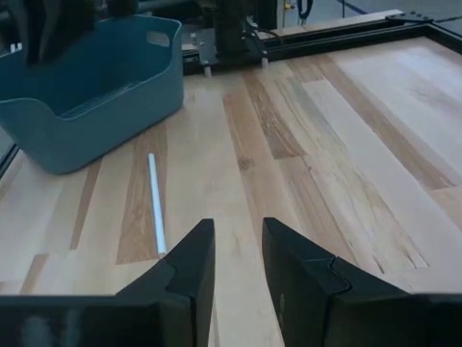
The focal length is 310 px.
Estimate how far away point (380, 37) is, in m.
0.59
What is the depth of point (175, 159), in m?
0.41
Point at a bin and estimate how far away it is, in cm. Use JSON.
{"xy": [83, 78], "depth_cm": 52.5}
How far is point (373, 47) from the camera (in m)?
0.59
